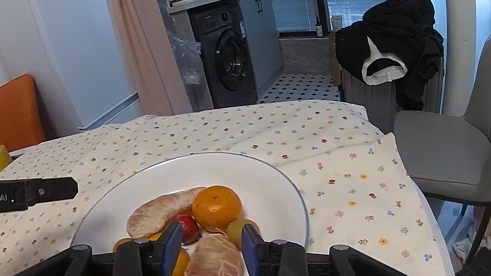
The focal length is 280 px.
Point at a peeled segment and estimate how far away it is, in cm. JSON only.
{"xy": [150, 218], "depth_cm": 24.6}
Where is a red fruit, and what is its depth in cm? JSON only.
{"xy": [190, 230], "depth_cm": 23.4}
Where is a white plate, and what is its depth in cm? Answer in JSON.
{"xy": [272, 201], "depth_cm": 23.7}
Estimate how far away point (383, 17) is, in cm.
78.7
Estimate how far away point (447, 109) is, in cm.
80.8
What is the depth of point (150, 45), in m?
1.18
